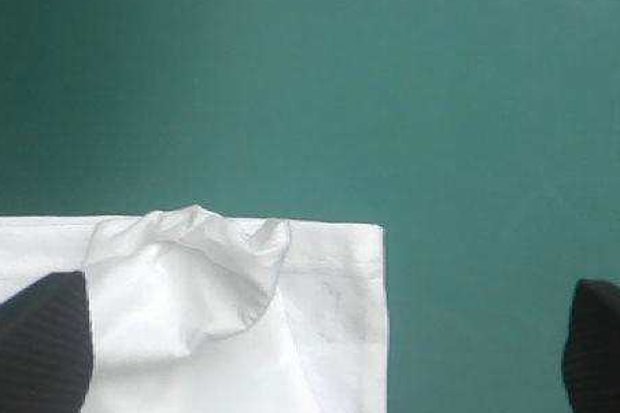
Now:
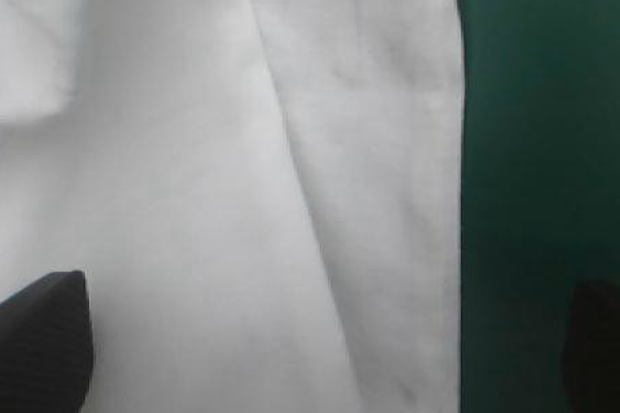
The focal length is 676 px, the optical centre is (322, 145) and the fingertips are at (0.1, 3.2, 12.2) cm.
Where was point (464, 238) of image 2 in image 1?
out of view
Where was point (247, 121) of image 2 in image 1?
[281, 356]
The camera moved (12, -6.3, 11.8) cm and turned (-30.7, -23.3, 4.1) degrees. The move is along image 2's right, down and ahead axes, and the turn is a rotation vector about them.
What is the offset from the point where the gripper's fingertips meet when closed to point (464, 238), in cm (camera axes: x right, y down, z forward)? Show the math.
In image 1: out of view, so can't triangulate
Depth ≈ 14.0 cm
Right of the camera = (x - centre x) · depth / focal length = (464 - 322) · 14.0 / 676 = 2.9 cm
Down from the camera = (y - centre y) · depth / focal length = (238 - 145) · 14.0 / 676 = 1.9 cm
Offset = (right, down, depth) - fingertips = (2.9, 1.9, 14.0) - (0.1, 3.2, 12.2) = (2.8, -1.3, 1.8) cm
If I closed now, would that point be between the fingertips? no
